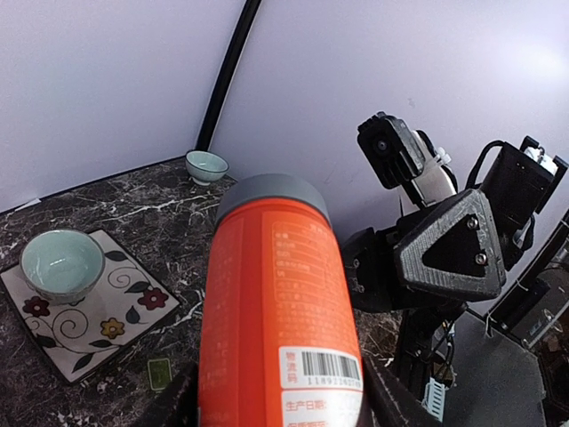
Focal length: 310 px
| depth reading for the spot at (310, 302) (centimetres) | 8.3 |
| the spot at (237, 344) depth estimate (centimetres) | 7.4 |
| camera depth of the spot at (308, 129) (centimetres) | 79.2 |
